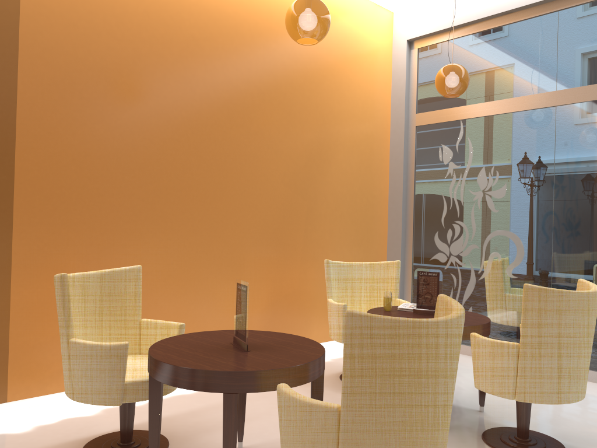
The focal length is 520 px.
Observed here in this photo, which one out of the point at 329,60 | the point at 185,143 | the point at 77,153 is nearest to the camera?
the point at 77,153

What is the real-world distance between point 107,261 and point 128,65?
1477 mm

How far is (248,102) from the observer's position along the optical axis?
467 cm

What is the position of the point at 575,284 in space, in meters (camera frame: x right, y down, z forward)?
(2.52, 0.55, 4.69)

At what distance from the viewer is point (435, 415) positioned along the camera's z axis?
1.84 meters

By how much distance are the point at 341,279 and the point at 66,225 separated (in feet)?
7.70

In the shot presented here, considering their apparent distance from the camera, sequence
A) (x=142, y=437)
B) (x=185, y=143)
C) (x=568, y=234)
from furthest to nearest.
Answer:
1. (x=568, y=234)
2. (x=185, y=143)
3. (x=142, y=437)

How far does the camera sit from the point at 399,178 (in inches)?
237

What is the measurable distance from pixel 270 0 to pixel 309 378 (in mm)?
3752

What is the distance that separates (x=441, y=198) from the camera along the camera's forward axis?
5714 mm

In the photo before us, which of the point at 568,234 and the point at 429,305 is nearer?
the point at 429,305

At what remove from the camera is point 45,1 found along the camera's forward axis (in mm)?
3486

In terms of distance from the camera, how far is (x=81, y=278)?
3.07 m

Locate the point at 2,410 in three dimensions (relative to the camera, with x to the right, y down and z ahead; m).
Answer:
(-1.97, 1.24, 3.44)

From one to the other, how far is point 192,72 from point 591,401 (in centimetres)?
413

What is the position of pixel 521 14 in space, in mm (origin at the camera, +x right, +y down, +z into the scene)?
(2202, -2064, 5105)

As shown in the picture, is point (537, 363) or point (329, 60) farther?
point (329, 60)

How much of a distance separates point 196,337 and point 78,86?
6.74 ft

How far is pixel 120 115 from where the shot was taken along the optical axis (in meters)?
3.85

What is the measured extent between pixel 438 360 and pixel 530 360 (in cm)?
134

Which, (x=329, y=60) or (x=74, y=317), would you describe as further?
(x=329, y=60)

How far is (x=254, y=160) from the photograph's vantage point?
4.73 m

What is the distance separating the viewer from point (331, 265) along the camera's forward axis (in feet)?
15.1
